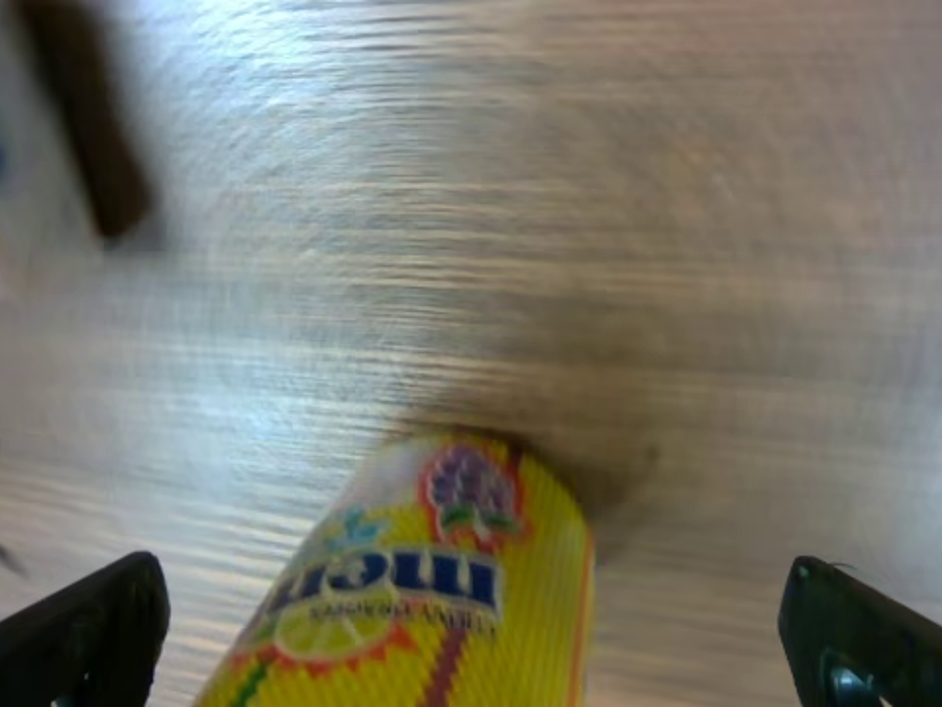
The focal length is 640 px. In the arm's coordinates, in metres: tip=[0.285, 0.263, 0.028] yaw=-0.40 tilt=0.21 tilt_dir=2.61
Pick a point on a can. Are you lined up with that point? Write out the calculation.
Can: at (426, 611)
Going straight down, the gripper lands at: (473, 585)
Offset right in the picture ~ -0.004 m
Offset up in the picture ~ 0.003 m
Picture right, in the arm's axes = (cos(yaw), sin(yaw)) = (cos(-0.40), sin(-0.40)) = (0.921, -0.389)
Picture up, in the arm's axes = (-sin(yaw), cos(yaw)) = (0.389, 0.921)
Move = offset right * picture right + offset up * picture up = -0.004 * (0.921, -0.389) + 0.003 * (0.389, 0.921) = (-0.003, 0.004) m
Goal = tip + move = (0.285, 0.263) + (-0.003, 0.004) = (0.282, 0.267) m
Distance to move = sqrt((-0.003)**2 + 0.004**2) = 0.005 m
Lined up (within 0.02 m)? 0.005 < 0.02, so yes
